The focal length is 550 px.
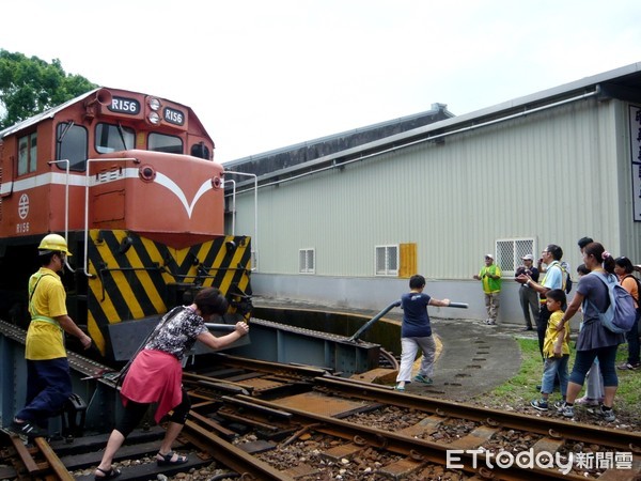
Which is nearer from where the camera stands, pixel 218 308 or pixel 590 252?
pixel 218 308

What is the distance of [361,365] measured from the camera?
786 cm

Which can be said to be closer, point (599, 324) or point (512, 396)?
point (599, 324)

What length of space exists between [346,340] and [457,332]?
3.60 m

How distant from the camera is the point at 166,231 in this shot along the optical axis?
7246 millimetres

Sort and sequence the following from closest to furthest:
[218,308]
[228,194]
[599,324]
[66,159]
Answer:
[218,308], [599,324], [66,159], [228,194]

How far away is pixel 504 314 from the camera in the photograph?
1192 cm

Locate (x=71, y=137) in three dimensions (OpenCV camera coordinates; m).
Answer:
(-3.38, -1.40, 7.41)

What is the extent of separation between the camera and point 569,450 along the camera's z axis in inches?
174

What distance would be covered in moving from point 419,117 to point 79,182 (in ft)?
52.2

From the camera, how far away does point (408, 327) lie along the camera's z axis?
6.82 metres

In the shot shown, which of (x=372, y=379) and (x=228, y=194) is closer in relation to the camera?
(x=372, y=379)

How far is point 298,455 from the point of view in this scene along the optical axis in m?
4.61

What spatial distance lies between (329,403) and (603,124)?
7.74 meters

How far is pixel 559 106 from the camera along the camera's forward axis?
10852mm

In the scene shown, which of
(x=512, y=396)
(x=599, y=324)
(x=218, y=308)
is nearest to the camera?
(x=218, y=308)

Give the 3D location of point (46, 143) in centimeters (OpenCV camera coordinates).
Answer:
(-369, -130, 736)

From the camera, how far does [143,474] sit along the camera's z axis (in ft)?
13.4

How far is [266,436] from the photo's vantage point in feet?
16.5

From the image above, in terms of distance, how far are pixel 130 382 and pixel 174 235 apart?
11.7ft

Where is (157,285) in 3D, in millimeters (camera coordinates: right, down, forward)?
(-2143, 597, 7188)

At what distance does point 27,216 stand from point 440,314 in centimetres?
937

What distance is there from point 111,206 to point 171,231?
90cm
